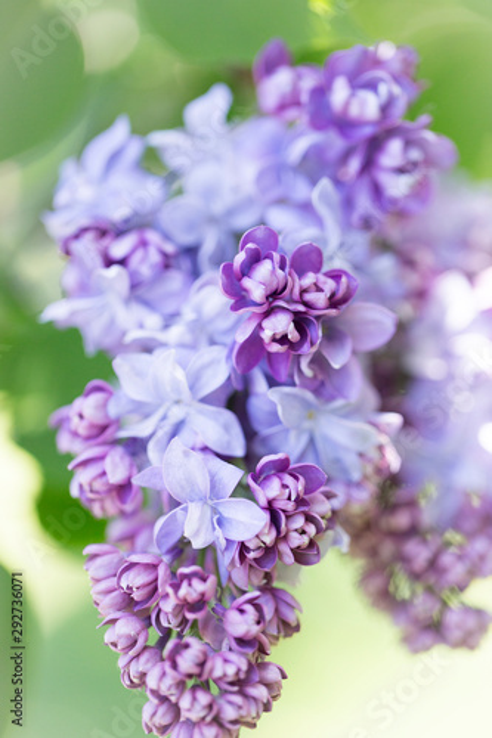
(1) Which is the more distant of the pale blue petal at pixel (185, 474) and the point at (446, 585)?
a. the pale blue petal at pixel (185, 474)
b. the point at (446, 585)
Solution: b. the point at (446, 585)
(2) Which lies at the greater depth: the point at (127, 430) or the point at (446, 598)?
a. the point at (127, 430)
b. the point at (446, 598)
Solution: b. the point at (446, 598)
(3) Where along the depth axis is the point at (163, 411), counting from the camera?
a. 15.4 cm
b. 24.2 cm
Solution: b. 24.2 cm
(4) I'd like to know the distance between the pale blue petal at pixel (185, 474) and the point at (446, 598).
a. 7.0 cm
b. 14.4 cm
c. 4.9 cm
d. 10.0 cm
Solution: d. 10.0 cm
